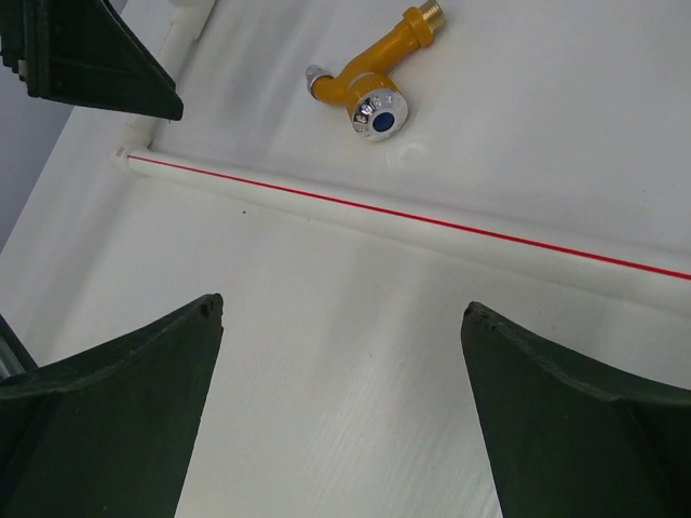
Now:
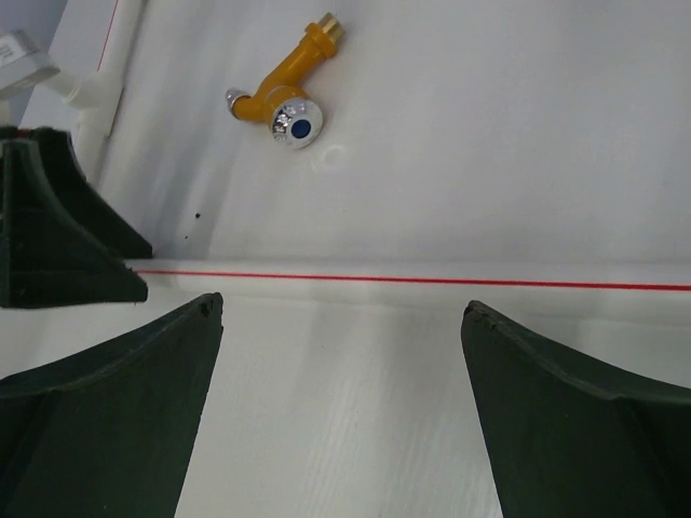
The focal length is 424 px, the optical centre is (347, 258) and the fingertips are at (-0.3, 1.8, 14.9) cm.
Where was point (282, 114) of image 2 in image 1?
[367, 105]
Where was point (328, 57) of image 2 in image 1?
[423, 47]
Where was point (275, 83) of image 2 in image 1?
[363, 68]
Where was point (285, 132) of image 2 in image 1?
[366, 123]
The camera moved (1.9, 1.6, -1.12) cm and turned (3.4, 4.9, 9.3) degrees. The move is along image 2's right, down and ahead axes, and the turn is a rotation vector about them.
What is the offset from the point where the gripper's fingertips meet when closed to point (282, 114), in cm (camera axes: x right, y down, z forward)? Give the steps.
Match in image 1: (367, 105)
Lens distortion: small
Without the rotation = (367, 105) rotated by (-3.4, -4.9, -9.3) degrees = (308, 134)
Parallax in x = 308 - 282 = 26 px
Pixels from centre = 308 - 347 = -39 px
Depth = (focal length · move right - pixels from centre · move ahead) / parallax = (424 · 1.9 - (-39) · (-1.12)) / 26 = (805.6 - 43.68) / 26 = 761.92 / 26 = 29.3 cm
Right of the camera = (x - centre x) · depth / focal length = (282 - 347) · 29.3 / 424 = -4.5 cm
Down from the camera = (y - centre y) · depth / focal length = (114 - 258) · 29.3 / 424 = -10.0 cm
From the fingertips = (right, down, depth) - fingertips = (-4.5, -10.0, 29.3) - (-0.3, 1.8, 14.9) = (-4.2, -11.8, 14.4) cm
Between the fingers? no
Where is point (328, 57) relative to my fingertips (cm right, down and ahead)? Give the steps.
Match in image 1: (423, 47)
Lens distortion: small
Without the rotation = (423, 47) rotated by (-3.4, -4.9, -9.3) degrees = (353, 73)
Parallax in x = 353 - 328 = 25 px
Pixels from centre = 353 - 347 = 6 px
Depth = (focal length · move right - pixels from centre · move ahead) / parallax = (424 · 1.9 - 6 · (-1.12)) / 25 = (805.6 - (-6.72)) / 25 = 812.32 / 25 = 32.5 cm
Right of the camera = (x - centre x) · depth / focal length = (328 - 347) · 32.5 / 424 = -1.5 cm
Down from the camera = (y - centre y) · depth / focal length = (57 - 258) · 32.5 / 424 = -15.4 cm
From the fingertips = (right, down, depth) - fingertips = (-1.5, -15.4, 32.5) - (-0.3, 1.8, 14.9) = (-1.2, -17.2, 17.6) cm
Between the fingers? no
